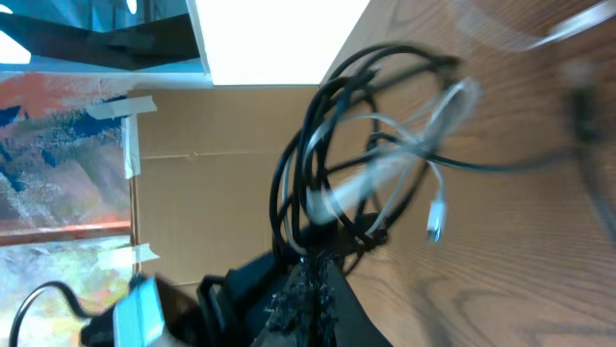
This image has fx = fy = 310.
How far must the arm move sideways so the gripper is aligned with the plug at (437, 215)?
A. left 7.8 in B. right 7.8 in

B. right 7.8 in

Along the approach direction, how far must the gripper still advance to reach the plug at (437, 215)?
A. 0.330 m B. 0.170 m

A. 0.330 m

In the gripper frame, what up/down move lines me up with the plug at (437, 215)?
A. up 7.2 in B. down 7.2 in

B. down 7.2 in

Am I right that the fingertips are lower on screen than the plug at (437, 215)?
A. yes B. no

A. yes

